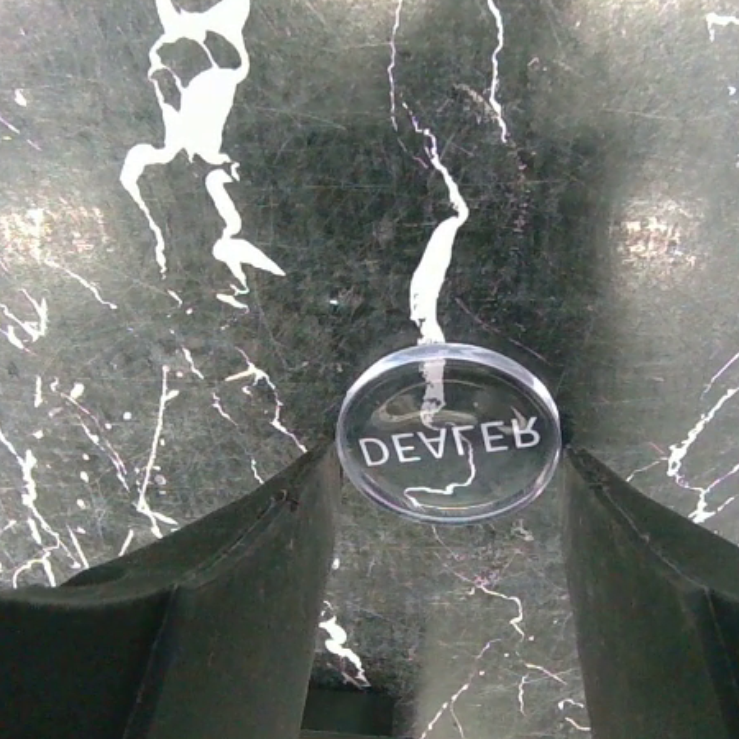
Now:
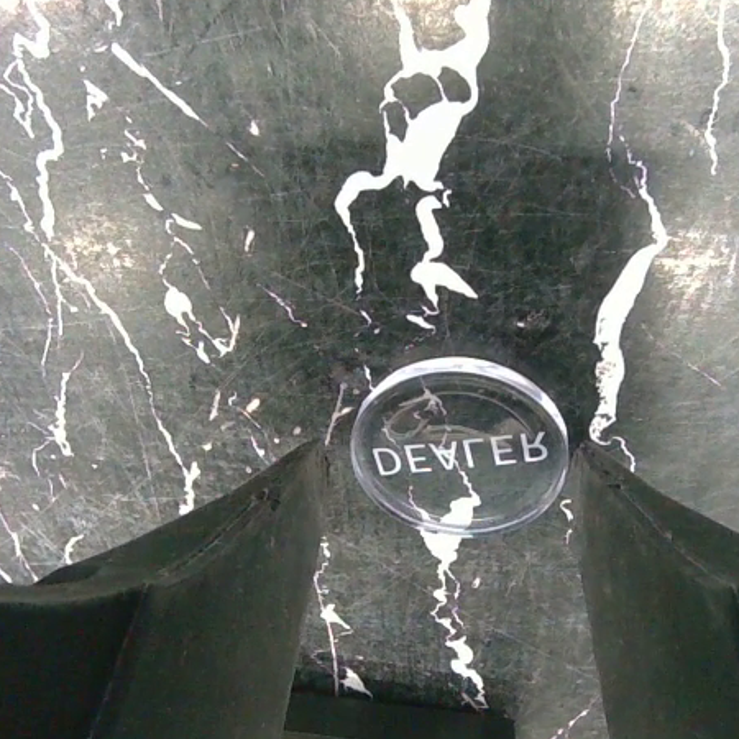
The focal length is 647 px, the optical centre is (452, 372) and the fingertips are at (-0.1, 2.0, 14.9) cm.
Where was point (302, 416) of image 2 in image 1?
[130, 400]
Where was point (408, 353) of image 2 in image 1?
[225, 334]
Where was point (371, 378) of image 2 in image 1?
[193, 360]
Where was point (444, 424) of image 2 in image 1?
[274, 399]
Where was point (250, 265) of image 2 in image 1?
[45, 244]
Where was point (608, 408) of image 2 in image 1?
[435, 388]
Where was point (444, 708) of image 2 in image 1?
[326, 688]
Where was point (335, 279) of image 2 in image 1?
[137, 259]
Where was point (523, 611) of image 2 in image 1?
[387, 590]
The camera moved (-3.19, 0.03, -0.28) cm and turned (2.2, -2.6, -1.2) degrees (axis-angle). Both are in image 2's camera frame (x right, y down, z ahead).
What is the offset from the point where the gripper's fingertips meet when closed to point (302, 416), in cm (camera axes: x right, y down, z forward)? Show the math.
In image 1: (130, 400)
Lens distortion: small
Without the rotation = (130, 400) rotated by (-2.2, 2.6, 1.2) degrees = (164, 418)
Disparity in x = 164 - 302 = -138 px
Pixels from centre = 164 - 452 = -288 px
Depth = (focal length * move right - pixels from centre * move ahead) / disparity = (647 * (-3.19) - (-288) * (-0.28)) / (-138) = (-2063.93 - 80.64) / (-138) = -2144.57 / (-138) = 15.5 cm
Right of the camera = (x - centre x) * depth / focal length = (302 - 452) * 15.5 / 647 = -3.6 cm
Down from the camera = (y - centre y) * depth / focal length = (416 - 372) * 15.5 / 647 = 1.1 cm
From the fingertips = (right, down, depth) - fingertips = (-3.6, 1.1, 15.5) - (-0.1, 2.0, 14.9) = (-3.5, -0.9, 0.6) cm
Between the fingers? maybe
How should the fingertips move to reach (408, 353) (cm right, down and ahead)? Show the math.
In image 1: (225, 334)
Lens distortion: small
Without the rotation = (225, 334) rotated by (-2.2, 2.6, 1.2) degrees = (258, 355)
Disparity in x = 258 - 408 = -150 px
Pixels from centre = 258 - 452 = -194 px
Depth = (focal length * move right - pixels from centre * move ahead) / disparity = (647 * (-3.19) - (-194) * (-0.28)) / (-150) = (-2063.93 - 54.32) / (-150) = -2118.25 / (-150) = 14.1 cm
Right of the camera = (x - centre x) * depth / focal length = (408 - 452) * 14.1 / 647 = -1.0 cm
Down from the camera = (y - centre y) * depth / focal length = (353 - 372) * 14.1 / 647 = -0.4 cm
From the fingertips = (right, down, depth) - fingertips = (-1.0, -0.4, 14.1) - (-0.1, 2.0, 14.9) = (-0.9, -2.4, -0.8) cm
Between the fingers? no
